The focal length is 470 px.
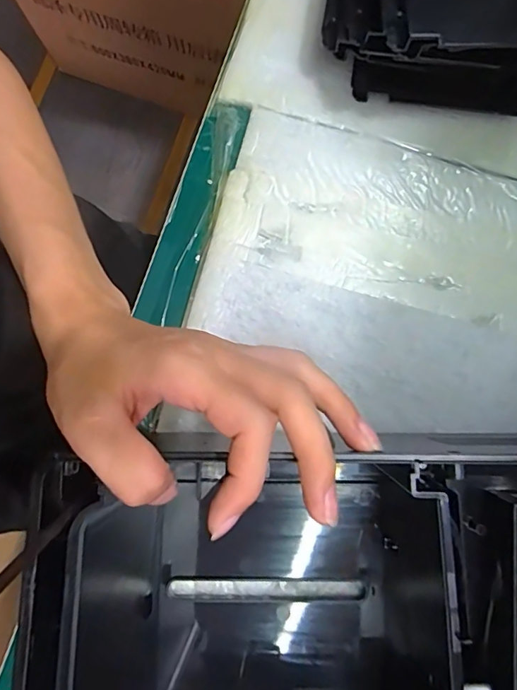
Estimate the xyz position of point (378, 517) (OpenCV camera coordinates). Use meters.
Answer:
(0.078, 0.110, 0.313)

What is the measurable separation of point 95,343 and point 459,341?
0.24 meters

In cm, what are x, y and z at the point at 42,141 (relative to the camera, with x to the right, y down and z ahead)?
(-13.2, -12.5, 27.9)

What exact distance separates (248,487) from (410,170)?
0.27 meters

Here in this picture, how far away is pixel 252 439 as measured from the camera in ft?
0.59

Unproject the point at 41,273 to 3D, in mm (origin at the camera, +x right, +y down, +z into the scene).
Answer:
(-108, -36, 233)

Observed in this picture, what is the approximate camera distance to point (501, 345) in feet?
1.06

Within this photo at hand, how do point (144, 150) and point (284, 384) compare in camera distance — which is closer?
point (284, 384)

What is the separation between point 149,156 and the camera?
1171 mm

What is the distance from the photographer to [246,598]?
317mm

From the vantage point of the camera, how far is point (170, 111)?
43.71 inches

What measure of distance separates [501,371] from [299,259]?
0.16 meters

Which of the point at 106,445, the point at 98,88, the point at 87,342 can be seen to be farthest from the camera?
the point at 98,88

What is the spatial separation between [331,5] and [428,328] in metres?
0.24

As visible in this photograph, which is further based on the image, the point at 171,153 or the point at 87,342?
the point at 171,153

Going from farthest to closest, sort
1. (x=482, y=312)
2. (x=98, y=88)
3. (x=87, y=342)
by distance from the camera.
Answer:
1. (x=98, y=88)
2. (x=482, y=312)
3. (x=87, y=342)

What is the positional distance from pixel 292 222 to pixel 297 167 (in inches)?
1.70

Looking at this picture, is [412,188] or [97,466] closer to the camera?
[97,466]

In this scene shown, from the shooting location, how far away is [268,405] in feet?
0.61

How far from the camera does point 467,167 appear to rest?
13.13 inches

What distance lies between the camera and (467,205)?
1.085 feet

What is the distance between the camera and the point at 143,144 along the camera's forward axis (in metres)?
1.16

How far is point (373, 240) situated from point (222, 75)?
178 millimetres
